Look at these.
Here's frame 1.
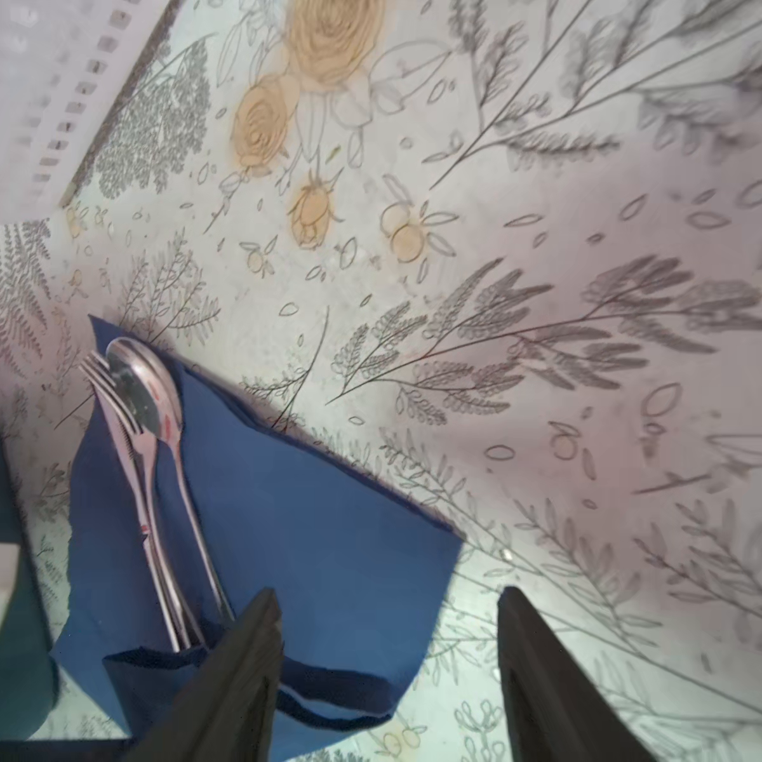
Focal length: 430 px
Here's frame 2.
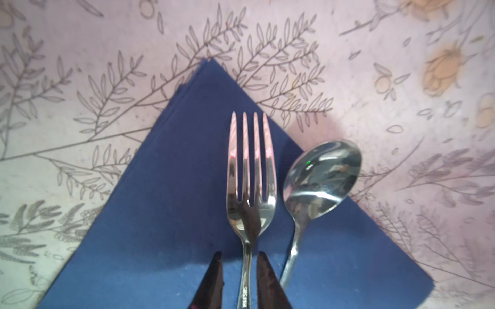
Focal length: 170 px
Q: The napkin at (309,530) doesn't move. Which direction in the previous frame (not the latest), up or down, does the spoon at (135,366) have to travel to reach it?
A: down
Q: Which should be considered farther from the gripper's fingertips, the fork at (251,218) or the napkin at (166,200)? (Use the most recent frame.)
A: napkin
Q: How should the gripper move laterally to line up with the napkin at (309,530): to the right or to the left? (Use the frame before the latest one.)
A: left
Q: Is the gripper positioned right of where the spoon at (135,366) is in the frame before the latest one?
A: Yes
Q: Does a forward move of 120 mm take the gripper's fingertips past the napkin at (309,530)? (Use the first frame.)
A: Yes
